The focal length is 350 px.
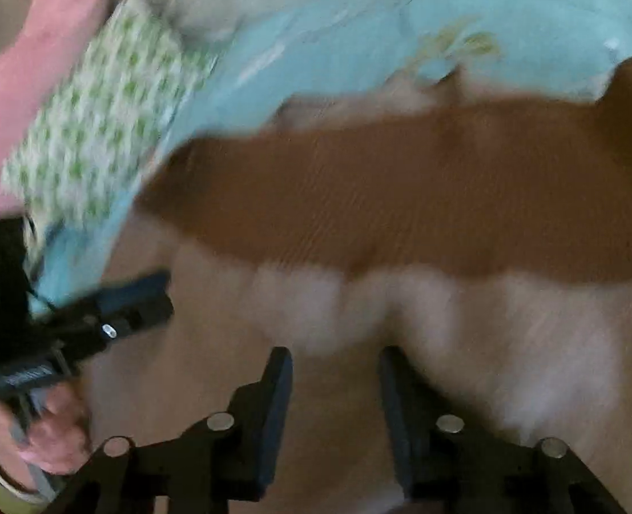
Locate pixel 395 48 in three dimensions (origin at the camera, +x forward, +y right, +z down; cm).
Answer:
(21.3, 5.4, -14.8)

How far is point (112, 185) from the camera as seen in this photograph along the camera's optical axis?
0.464 m

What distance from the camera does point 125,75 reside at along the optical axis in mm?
425

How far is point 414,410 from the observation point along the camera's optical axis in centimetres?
8.0

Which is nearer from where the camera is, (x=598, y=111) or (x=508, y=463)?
(x=508, y=463)

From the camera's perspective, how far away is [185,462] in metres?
0.064

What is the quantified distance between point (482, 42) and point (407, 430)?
0.217 m

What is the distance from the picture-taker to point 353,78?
0.232 metres

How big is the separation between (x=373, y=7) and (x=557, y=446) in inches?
12.79

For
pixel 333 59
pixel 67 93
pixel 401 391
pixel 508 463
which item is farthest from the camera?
pixel 67 93

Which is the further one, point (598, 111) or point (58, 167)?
point (58, 167)

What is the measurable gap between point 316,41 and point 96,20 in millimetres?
413

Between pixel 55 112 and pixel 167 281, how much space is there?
425 millimetres

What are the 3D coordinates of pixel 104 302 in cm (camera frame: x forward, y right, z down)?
(17.7, -12.3, 2.5)

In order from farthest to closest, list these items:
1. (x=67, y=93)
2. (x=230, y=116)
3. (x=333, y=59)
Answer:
(x=67, y=93)
(x=230, y=116)
(x=333, y=59)

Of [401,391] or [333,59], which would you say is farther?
[333,59]

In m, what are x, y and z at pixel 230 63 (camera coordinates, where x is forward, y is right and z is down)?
(0.395, -0.113, -0.249)

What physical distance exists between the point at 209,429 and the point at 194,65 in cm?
54.9

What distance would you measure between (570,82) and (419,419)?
0.184 meters

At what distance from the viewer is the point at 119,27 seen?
0.403 meters

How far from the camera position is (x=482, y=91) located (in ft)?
0.492

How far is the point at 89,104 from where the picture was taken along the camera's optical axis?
16.31 inches

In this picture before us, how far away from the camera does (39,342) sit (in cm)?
14.0
